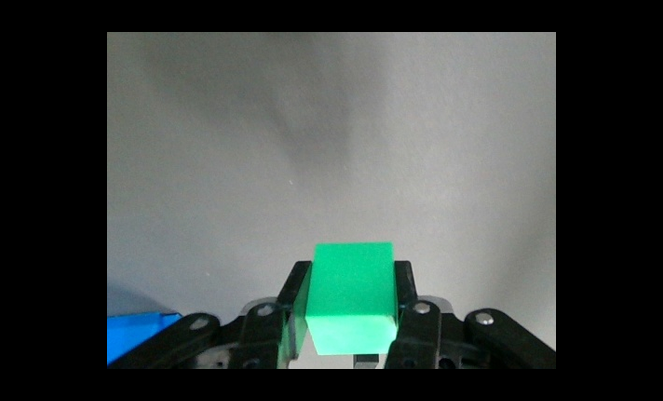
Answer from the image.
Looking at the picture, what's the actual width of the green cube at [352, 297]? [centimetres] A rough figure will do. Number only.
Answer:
3
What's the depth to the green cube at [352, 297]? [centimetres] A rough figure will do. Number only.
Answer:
13
